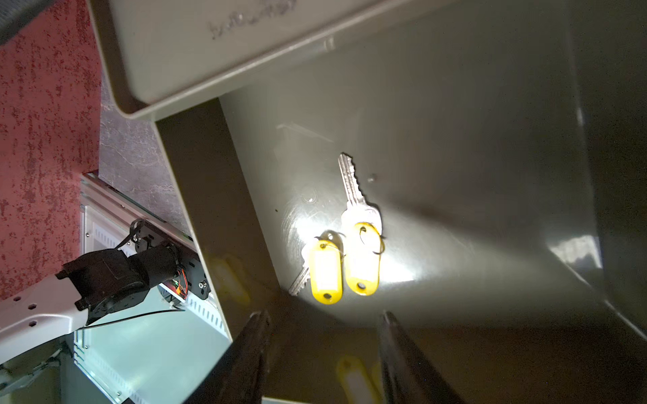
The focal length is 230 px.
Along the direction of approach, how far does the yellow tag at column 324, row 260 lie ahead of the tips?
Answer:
2.4 in
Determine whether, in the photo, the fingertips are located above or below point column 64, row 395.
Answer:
above
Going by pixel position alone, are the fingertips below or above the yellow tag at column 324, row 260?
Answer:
below
